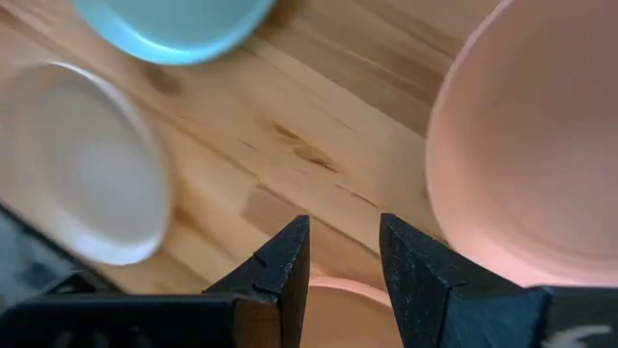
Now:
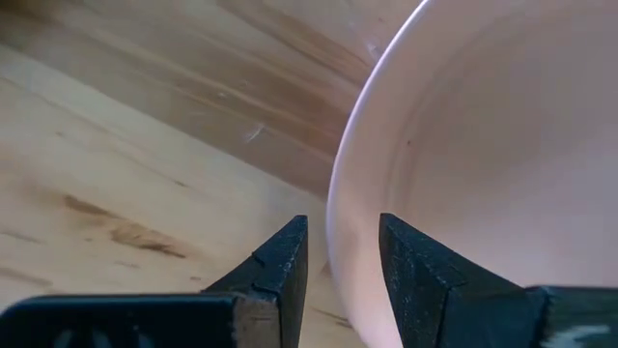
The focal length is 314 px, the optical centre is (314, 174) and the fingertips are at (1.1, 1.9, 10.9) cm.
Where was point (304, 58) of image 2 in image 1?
[427, 46]
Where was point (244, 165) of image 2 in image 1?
[379, 113]
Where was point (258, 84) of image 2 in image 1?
[396, 63]
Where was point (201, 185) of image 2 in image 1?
[353, 124]
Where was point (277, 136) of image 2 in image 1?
[401, 94]
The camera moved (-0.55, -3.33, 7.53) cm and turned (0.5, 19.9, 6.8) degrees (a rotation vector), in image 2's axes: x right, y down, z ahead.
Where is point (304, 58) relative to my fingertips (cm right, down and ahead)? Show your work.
Match in image 1: (427, 46)
Lens distortion: small
Corrected for the turn = (427, 46) rotated by (-0.5, -19.9, -6.8) degrees = (299, 50)
Shift in y = 50 - 58 = -8 px, too small to triangulate
Estimated depth ≈ 10.8 cm
Right of the camera = (x - centre x) × depth / focal length = (304 - 314) × 10.8 / 314 = -0.3 cm
Down from the camera = (y - centre y) × depth / focal length = (58 - 174) × 10.8 / 314 = -4.0 cm
From the fingertips = (right, down, depth) - fingertips = (-0.3, -4.0, 10.8) - (1.1, 1.9, 10.9) = (-1.4, -5.9, -0.1) cm
Between the fingers? no
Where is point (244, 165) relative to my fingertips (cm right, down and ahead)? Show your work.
Match in image 1: (379, 113)
Lens distortion: small
Corrected for the turn = (379, 113) rotated by (-0.5, -19.9, -6.8) degrees = (261, 116)
Shift in y = 116 - 165 = -49 px
Pixels from centre = 116 - 174 = -58 px
Depth = (focal length × move down - pixels from centre × move ahead) / shift = (314 × (-3.33) - (-58) × 7.53) / (-49) = (-1045.62 - (-436.74)) / (-49) = -608.88 / (-49) = 12.4 cm
Right of the camera = (x - centre x) × depth / focal length = (244 - 314) × 12.4 / 314 = -2.8 cm
Down from the camera = (y - centre y) × depth / focal length = (165 - 174) × 12.4 / 314 = -0.4 cm
From the fingertips = (right, down, depth) - fingertips = (-2.8, -0.4, 12.4) - (1.1, 1.9, 10.9) = (-3.9, -2.3, 1.5) cm
Between the fingers? no
